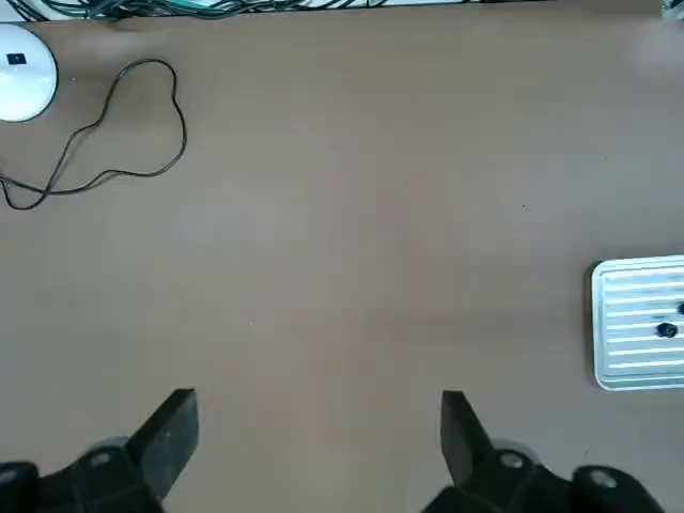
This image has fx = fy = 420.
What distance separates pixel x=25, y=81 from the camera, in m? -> 0.632 meters
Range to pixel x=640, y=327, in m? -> 0.624 meters
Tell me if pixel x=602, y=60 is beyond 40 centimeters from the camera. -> yes
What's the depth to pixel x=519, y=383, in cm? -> 63.9 centimeters
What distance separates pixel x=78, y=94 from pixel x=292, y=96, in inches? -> 13.2 inches
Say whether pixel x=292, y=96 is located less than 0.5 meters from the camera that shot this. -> no
